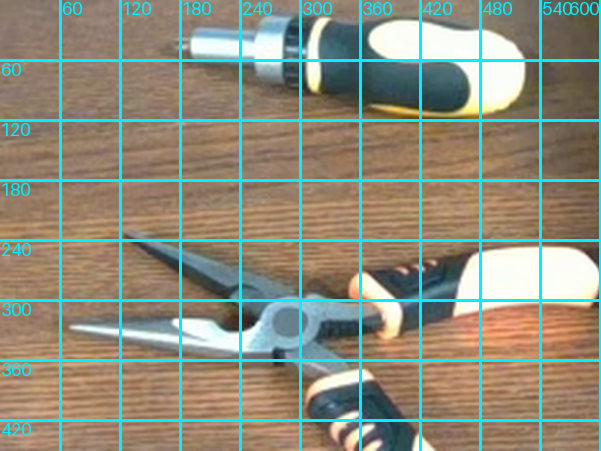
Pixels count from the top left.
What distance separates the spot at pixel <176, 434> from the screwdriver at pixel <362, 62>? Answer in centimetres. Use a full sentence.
Going straight from the spot at pixel <176, 434> to the screwdriver at pixel <362, 62> covers 12.6 cm.
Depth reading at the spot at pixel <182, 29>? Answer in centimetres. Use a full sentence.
The photo places the spot at pixel <182, 29> at a depth of 31.0 cm.
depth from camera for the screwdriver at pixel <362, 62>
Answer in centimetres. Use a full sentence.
In camera coordinates, the screwdriver at pixel <362, 62> has a depth of 26.1 cm.
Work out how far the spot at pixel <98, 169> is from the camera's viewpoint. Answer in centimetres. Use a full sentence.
The distance from the camera to the spot at pixel <98, 169> is 27.0 cm.
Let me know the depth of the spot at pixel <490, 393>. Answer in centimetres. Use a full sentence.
The camera is separated from the spot at pixel <490, 393> by 21.6 cm.
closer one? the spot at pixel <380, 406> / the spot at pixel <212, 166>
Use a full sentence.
Looking at the spot at pixel <380, 406> and the spot at pixel <212, 166>, the camera sits closer to the spot at pixel <380, 406>.
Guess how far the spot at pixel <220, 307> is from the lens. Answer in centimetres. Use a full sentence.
The spot at pixel <220, 307> has a depth from the camera of 23.6 cm.
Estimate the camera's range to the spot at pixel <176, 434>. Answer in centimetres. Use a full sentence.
The distance between the camera and the spot at pixel <176, 434> comes out to 21.3 cm.
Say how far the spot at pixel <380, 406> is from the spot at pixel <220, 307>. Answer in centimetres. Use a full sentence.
The straight-line distance between the spot at pixel <380, 406> and the spot at pixel <220, 307> is 6.0 cm.
